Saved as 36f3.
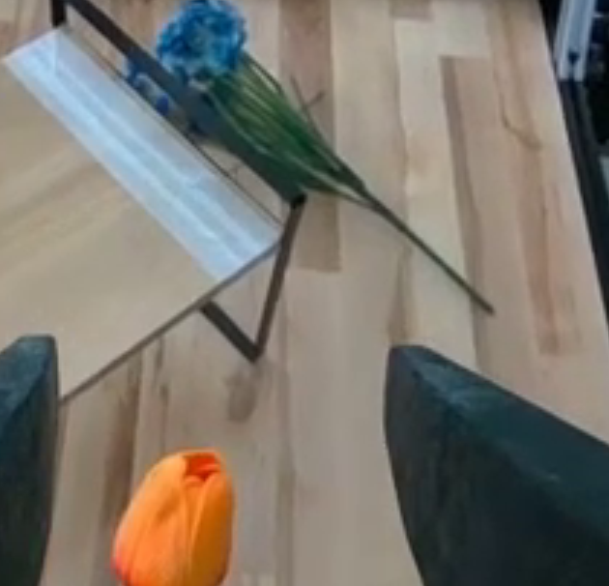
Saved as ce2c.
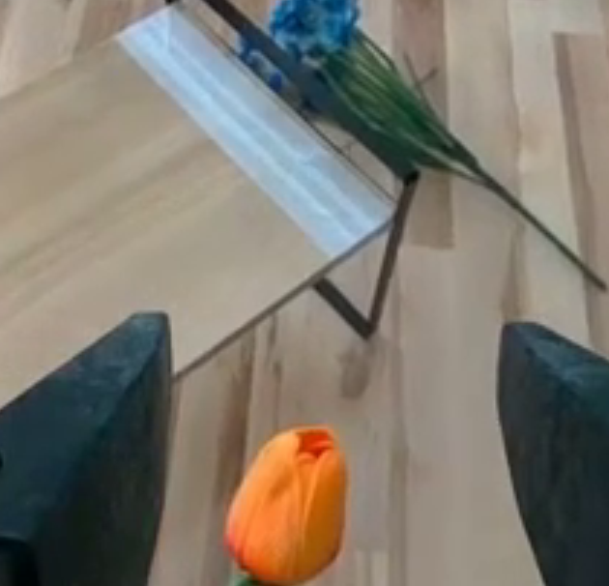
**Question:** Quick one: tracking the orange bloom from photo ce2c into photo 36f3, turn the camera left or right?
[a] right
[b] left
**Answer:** [b]

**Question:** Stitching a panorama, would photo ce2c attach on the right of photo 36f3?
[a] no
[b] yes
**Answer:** [a]

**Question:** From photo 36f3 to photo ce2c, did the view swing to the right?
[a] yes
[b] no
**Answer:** [b]

